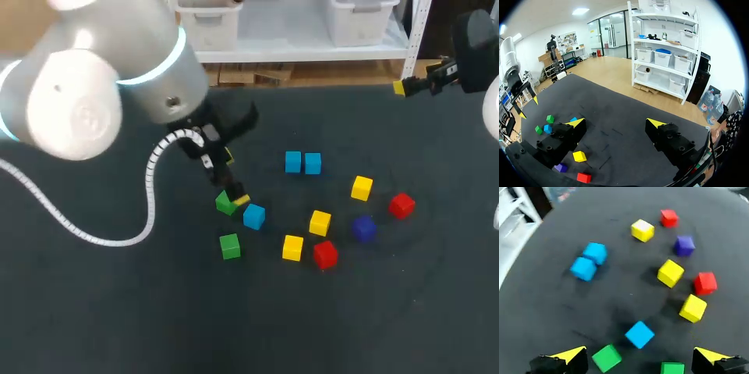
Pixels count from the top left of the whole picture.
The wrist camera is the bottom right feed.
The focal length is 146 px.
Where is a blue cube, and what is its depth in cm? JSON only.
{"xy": [639, 333], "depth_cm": 20.1}
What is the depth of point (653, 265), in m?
0.275
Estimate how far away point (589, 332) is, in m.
0.231
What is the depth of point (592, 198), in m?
0.375
